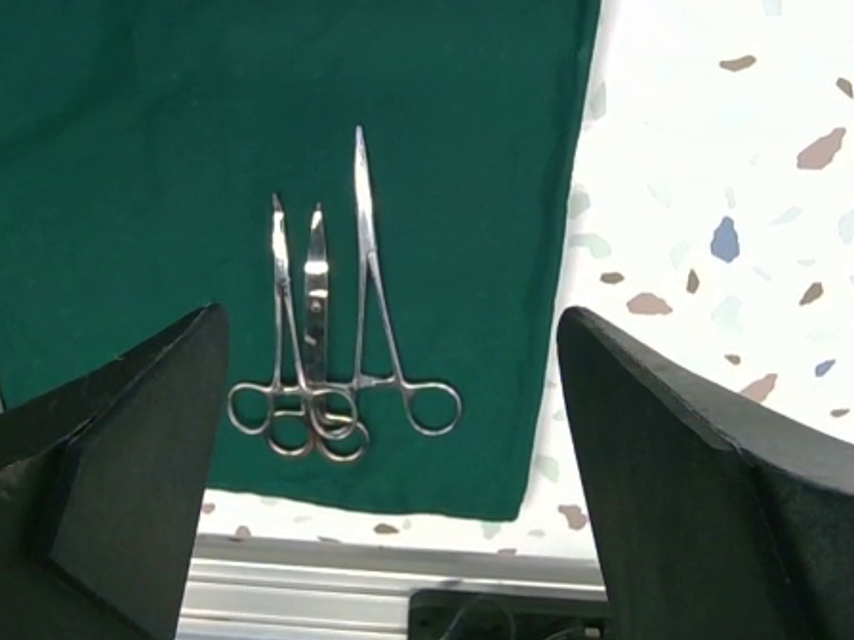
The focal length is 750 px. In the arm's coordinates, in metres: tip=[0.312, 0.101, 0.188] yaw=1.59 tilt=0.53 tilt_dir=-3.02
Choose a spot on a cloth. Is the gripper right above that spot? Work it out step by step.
Cloth: pixel (101, 2)
Going straight down, the gripper lands at: (422, 132)
Offset right in the image ≈ -0.128 m
Offset up in the image ≈ 0.053 m
Image right, in the arm's axes = (cos(yaw), sin(yaw)) = (cos(1.59), sin(1.59)) = (-0.019, 1.000)
Image up, in the arm's axes = (-sin(yaw), cos(yaw)) = (-1.000, -0.019)
Move = offset right × image right + offset up × image up = -0.128 × (-0.019, 1.000) + 0.053 × (-1.000, -0.019) = (-0.051, -0.129) m
Goal = tip + move = (0.312, 0.101) + (-0.051, -0.129) = (0.261, -0.028) m
Length of the move = √((-0.051)² + (-0.129)²) = 0.139 m
Lined up (within 0.02 m)? 0.139 ≥ 0.02, so no
